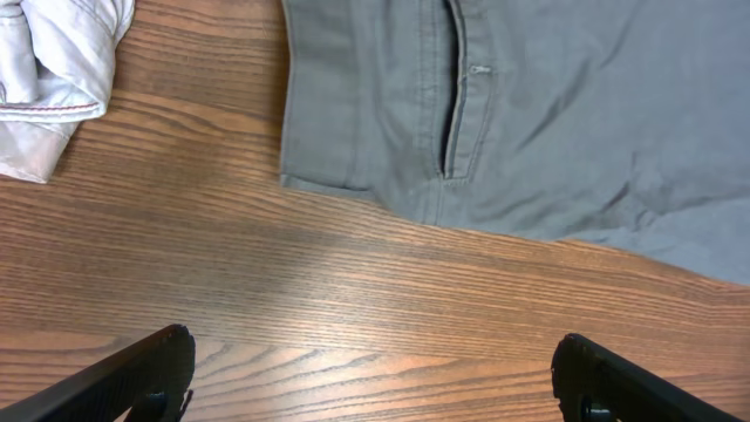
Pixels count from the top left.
Which way and how far, horizontally and vertically, to line the fingers up with the grey cloth at (537, 118)? Round it. Say it as you would aloud.
Answer: twelve centimetres right, then one centimetre up
how much further forward from the fingertips to the grey cloth at (537, 118)
Round it. Say it as you would aloud.
Answer: twenty-one centimetres
